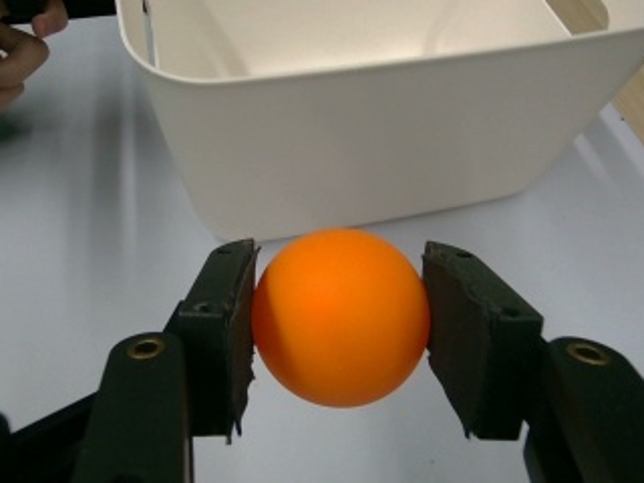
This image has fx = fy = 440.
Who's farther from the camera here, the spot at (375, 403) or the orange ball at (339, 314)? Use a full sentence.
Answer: Ranking the spot at (375, 403) and the orange ball at (339, 314) by depth, the farther comes out as the spot at (375, 403).
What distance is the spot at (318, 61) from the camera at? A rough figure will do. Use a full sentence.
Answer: The z-distance from the camera to the spot at (318, 61) is 37 centimeters.
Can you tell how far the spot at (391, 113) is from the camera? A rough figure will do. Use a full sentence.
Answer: The spot at (391, 113) has a depth from the camera of 20 centimeters.
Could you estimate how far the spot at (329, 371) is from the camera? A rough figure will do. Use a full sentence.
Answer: The distance between the lens and the spot at (329, 371) is 7 centimeters.
